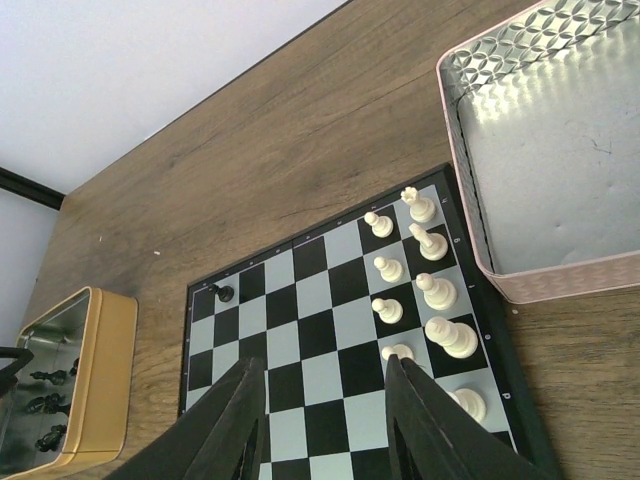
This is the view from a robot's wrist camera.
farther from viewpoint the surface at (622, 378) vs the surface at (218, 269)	surface at (218, 269)
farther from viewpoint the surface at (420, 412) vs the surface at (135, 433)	surface at (135, 433)
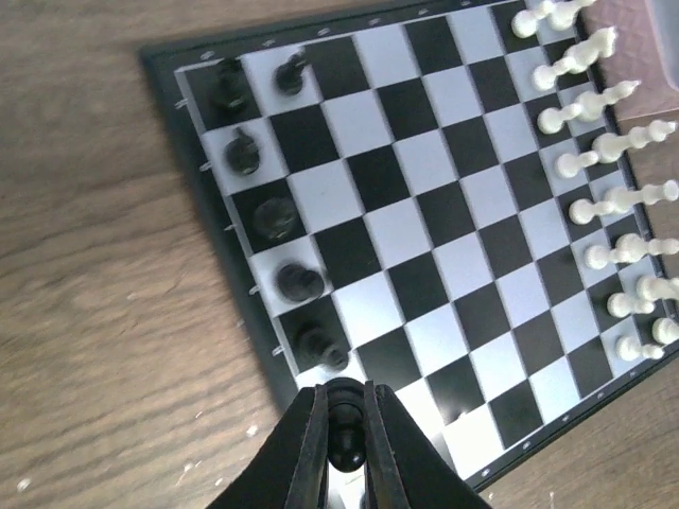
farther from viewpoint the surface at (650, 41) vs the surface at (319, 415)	surface at (650, 41)
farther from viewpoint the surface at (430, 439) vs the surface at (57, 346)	surface at (430, 439)
